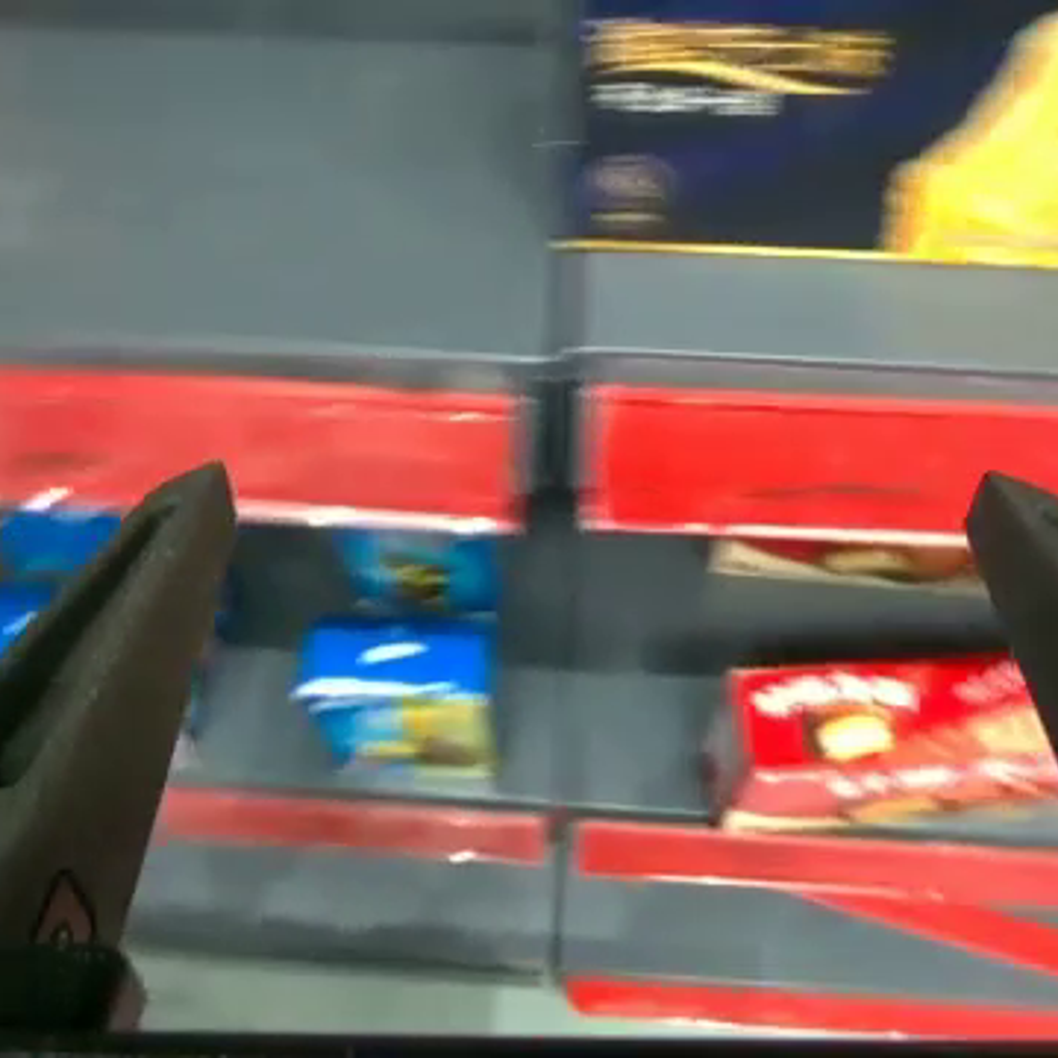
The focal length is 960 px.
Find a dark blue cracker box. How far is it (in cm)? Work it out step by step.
Pixel: (398, 674)
Edge pixels: (295, 696), (489, 696)
Apparent size = 489 - 295 = 194 px
Real size ≈ 9.4 cm
Distance from the camera = focal length * real size / apparent size = 960 * 9.4 / 194 = 46.5 cm
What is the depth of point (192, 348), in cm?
22.1
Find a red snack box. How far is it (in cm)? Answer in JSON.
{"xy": [868, 739], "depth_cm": 45.7}
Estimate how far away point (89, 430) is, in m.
0.234
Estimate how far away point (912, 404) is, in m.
0.212
